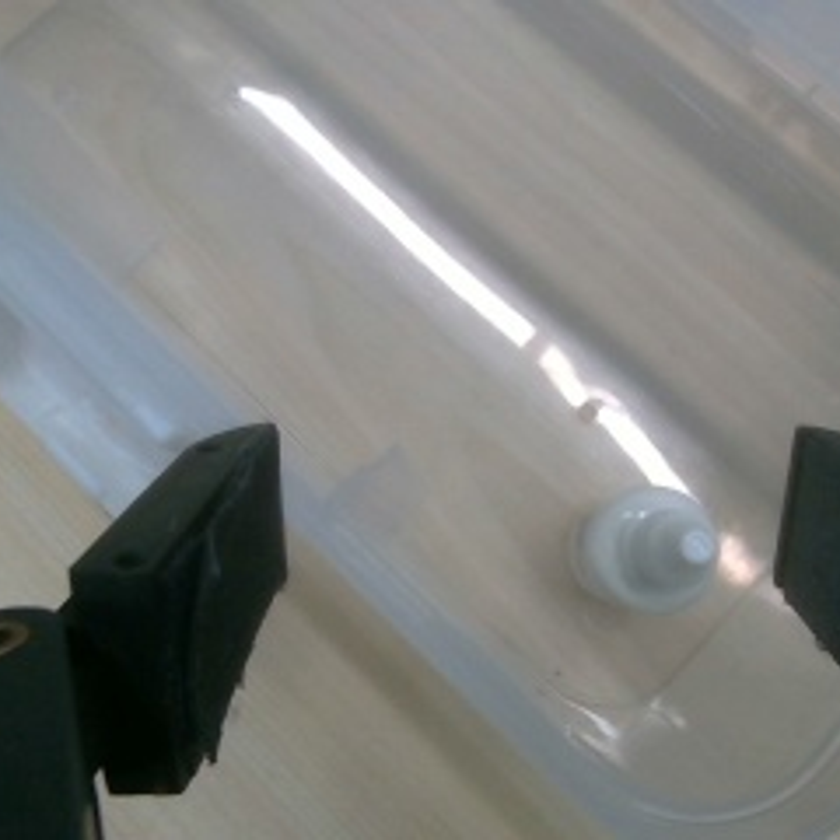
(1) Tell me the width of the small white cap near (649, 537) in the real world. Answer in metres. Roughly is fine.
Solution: 0.04 m
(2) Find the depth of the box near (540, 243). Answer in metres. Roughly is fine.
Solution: 0.25 m
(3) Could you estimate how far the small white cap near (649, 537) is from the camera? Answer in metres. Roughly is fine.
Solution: 0.23 m
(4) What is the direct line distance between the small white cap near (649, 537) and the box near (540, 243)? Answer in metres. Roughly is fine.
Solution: 0.10 m
